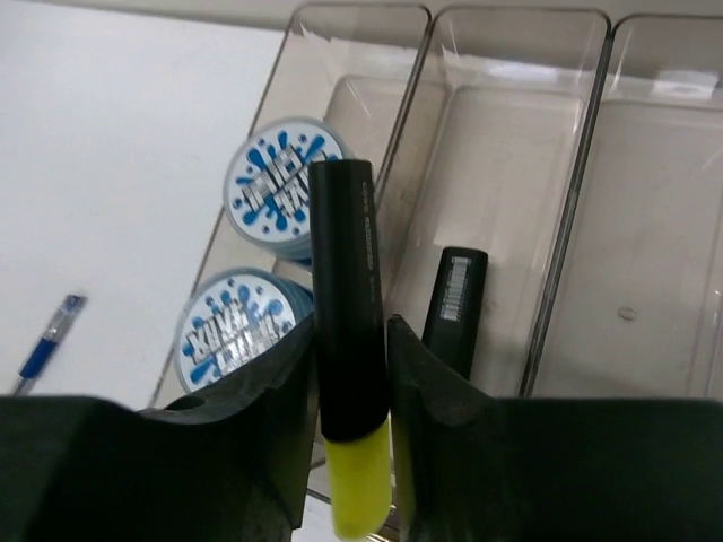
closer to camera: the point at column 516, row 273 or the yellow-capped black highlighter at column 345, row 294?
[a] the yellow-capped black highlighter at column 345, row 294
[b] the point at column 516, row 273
a
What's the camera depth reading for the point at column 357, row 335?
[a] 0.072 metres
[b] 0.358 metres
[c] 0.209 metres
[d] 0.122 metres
d
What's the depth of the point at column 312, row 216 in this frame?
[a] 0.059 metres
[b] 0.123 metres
b
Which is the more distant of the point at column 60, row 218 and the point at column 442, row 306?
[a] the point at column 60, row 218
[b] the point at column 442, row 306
a
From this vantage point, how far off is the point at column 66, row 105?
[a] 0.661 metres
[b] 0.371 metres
b
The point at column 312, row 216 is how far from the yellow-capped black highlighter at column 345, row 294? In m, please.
0.023 metres
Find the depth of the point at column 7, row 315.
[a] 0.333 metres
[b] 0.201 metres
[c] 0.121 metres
a
